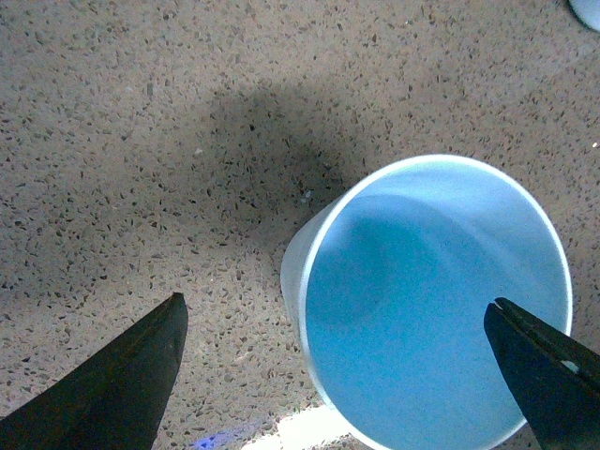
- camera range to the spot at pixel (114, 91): 15.7 centimetres
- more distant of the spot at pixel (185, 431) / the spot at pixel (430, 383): The spot at pixel (185, 431)
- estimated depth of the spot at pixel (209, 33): 16.7 centimetres
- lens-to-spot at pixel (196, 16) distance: 16.6 centimetres
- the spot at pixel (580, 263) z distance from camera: 20.3 centimetres
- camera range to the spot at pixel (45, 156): 14.9 centimetres
